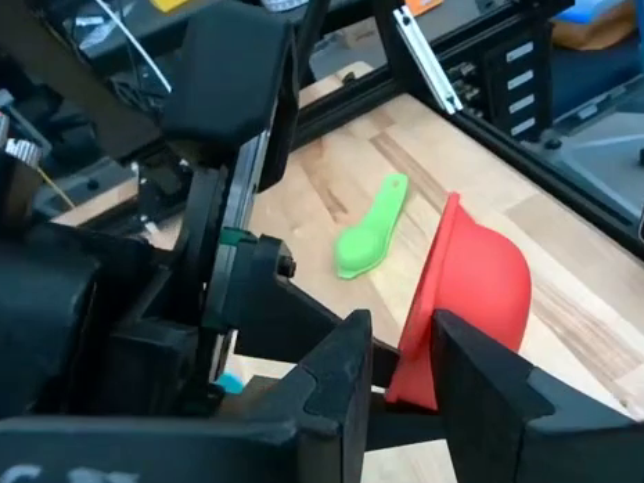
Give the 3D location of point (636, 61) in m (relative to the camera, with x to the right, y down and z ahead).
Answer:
(0.740, -0.425, 0.996)

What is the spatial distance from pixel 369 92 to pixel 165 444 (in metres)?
0.667

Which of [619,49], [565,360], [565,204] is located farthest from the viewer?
[619,49]

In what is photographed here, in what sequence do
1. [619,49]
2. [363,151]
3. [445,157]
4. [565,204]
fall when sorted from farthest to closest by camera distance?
[619,49]
[363,151]
[445,157]
[565,204]

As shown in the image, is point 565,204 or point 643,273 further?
point 565,204

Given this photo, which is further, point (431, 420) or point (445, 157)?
point (445, 157)

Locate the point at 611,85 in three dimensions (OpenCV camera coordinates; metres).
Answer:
(0.696, -0.377, 1.022)

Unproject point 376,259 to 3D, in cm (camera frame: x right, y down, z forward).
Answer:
(5.3, 1.7, 43.2)

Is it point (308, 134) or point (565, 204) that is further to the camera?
point (308, 134)

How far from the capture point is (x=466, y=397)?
0.252 ft

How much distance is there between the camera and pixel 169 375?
111mm

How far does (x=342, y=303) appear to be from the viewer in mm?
415

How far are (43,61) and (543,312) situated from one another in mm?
491

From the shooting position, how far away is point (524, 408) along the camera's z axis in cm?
5.8

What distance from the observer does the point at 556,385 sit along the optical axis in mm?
65

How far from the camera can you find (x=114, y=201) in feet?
2.341

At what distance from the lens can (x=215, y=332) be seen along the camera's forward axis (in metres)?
0.131

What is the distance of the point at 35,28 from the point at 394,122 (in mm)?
400

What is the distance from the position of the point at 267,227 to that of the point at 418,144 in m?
0.211

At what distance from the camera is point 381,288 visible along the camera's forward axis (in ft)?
1.348

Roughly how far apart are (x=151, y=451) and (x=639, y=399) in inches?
12.82

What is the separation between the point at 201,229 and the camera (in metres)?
0.134

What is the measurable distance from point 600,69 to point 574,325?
3.179 ft
